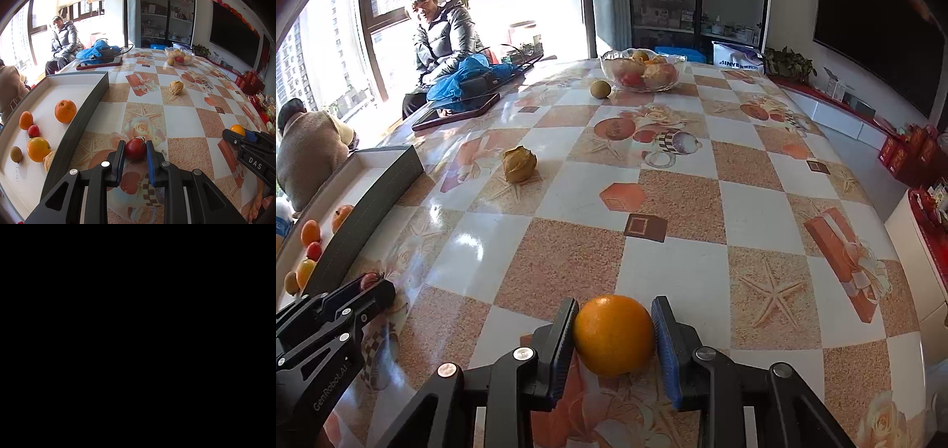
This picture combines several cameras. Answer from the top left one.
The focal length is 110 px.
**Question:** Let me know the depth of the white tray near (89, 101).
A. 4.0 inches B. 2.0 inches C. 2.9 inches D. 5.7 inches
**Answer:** D.

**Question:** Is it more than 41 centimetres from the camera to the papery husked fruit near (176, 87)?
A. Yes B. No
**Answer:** B.

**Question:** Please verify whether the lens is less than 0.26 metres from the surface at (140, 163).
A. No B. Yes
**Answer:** B.

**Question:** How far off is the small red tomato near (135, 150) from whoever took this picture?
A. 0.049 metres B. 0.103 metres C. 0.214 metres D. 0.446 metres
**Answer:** B.

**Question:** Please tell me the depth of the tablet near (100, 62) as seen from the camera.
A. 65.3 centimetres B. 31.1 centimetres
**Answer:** B.

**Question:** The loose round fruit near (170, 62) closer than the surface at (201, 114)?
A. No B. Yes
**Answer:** A.

